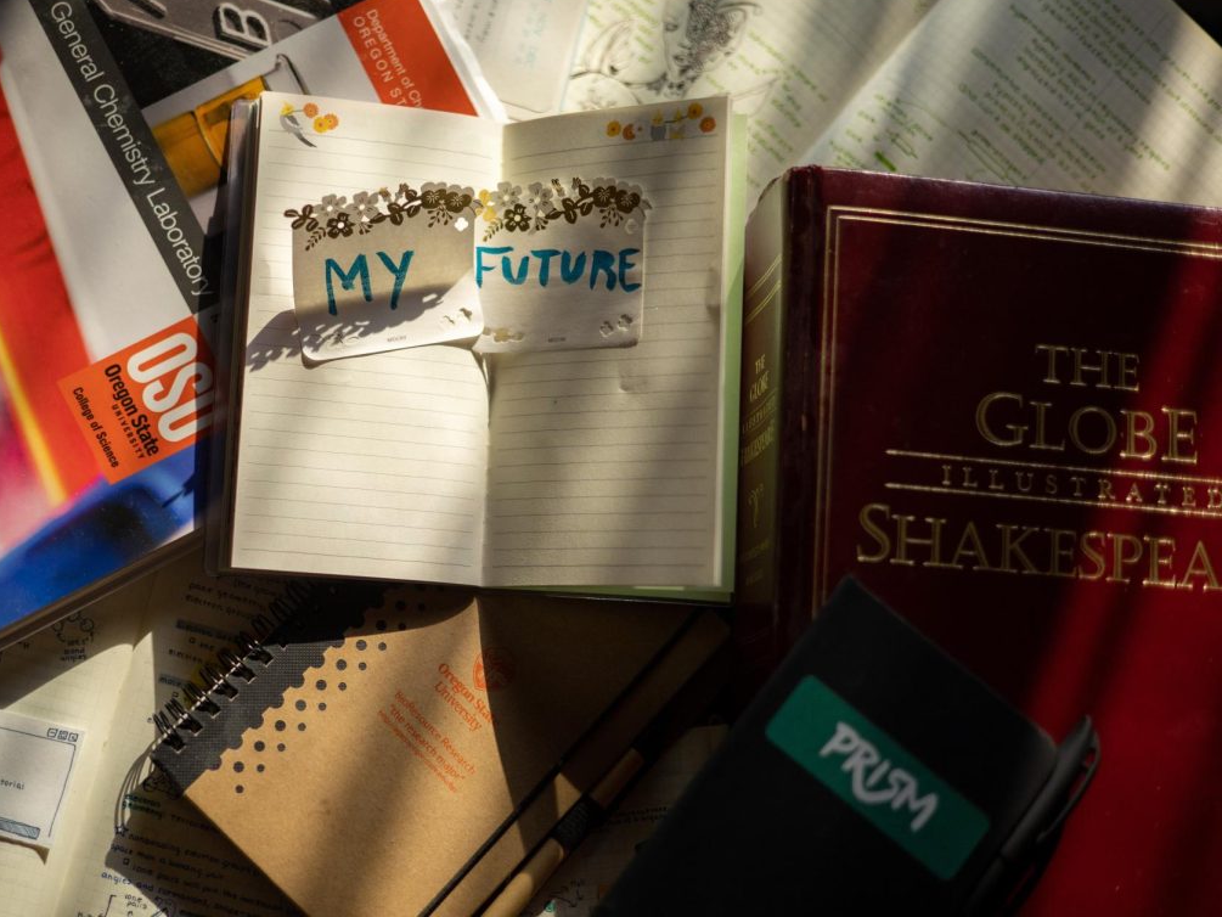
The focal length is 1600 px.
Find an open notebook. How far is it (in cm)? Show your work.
Location: (491, 414)
Opposite edges: (229, 423), (736, 326)
Size in pixels = √((736 - 229)² + (423 - 326)²) = 516 px
Physical size ≈ 22.6 cm
Depth = focal length × physical size / size in pixels = 1600 × 22.6 / 516 = 70.1 cm
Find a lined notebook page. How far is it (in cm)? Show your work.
Location: (359, 414)
Opposite edges: (354, 103), (359, 572)
Size in pixels = √((359 - 354)² + (572 - 103)²) = 469 px
Physical size ≈ 20.5 cm
Depth = focal length × physical size / size in pixels = 1600 × 20.5 / 469 = 69.9 cm
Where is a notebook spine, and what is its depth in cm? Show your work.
Location: (257, 676)
Opposite edges: (157, 764), (370, 583)
Size in pixels = √((370 - 157)² + (764 - 583)²) = 280 px
Physical size ≈ 12.5 cm
Depth = focal length × physical size / size in pixels = 1600 × 12.5 / 280 = 71.4 cm
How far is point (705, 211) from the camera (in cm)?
69.6
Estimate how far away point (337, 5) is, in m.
0.748
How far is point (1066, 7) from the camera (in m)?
0.784
